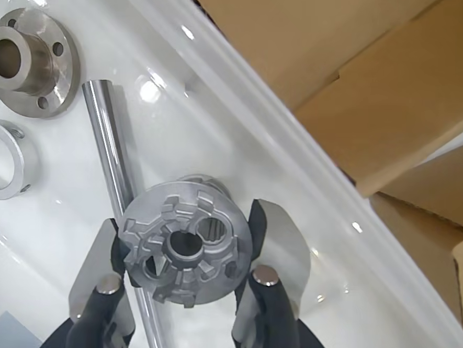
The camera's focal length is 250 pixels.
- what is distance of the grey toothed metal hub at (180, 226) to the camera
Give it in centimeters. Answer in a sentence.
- In this image, the depth of the grey toothed metal hub at (180, 226) is roughly 10.8 centimetres.
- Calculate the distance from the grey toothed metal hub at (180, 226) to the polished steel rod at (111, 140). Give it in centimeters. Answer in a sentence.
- The grey toothed metal hub at (180, 226) and the polished steel rod at (111, 140) are 7.2 centimetres apart.
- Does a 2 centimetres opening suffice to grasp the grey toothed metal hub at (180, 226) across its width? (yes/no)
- no
